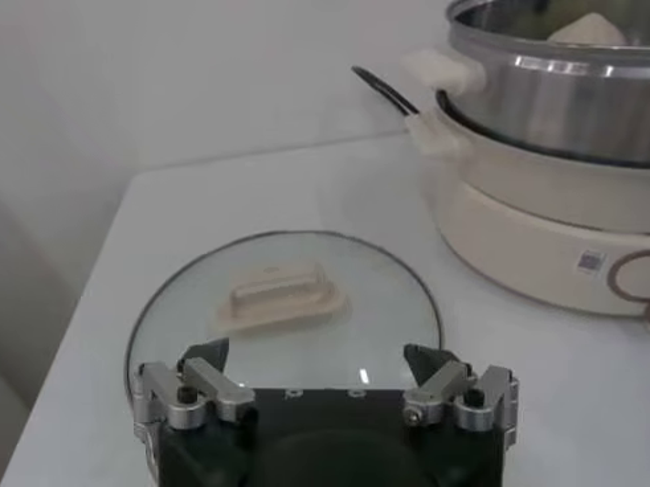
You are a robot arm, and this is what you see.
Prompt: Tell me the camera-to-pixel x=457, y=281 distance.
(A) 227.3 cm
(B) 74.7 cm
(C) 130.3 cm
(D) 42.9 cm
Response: D

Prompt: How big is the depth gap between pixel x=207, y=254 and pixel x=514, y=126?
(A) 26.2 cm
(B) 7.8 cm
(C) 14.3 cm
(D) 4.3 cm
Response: C

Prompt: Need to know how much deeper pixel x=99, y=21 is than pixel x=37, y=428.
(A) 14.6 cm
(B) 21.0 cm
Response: B

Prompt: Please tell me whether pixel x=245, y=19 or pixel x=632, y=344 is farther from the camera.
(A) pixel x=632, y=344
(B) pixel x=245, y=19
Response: B

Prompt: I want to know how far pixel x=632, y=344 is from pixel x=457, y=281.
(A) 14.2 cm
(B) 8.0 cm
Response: A

